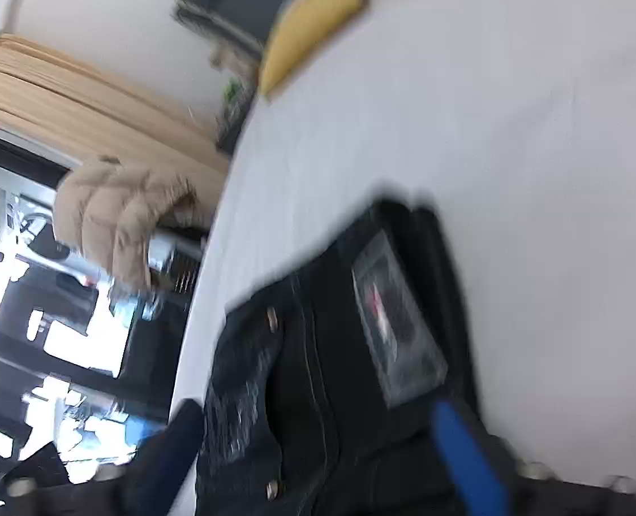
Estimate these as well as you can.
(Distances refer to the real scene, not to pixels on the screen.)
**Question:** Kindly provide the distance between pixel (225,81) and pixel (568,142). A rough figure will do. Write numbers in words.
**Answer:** two thousand two hundred twenty-six millimetres

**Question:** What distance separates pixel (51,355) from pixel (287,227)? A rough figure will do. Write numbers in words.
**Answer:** one thousand two hundred seventy-seven millimetres

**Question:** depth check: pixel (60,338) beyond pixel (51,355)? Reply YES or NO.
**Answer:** YES

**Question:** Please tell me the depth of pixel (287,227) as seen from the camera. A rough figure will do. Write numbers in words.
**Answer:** four hundred eighteen millimetres

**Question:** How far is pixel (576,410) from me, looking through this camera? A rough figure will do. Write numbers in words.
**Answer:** one hundred three millimetres

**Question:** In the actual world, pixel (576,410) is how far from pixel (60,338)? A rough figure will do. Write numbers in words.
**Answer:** three thousand ninety-one millimetres

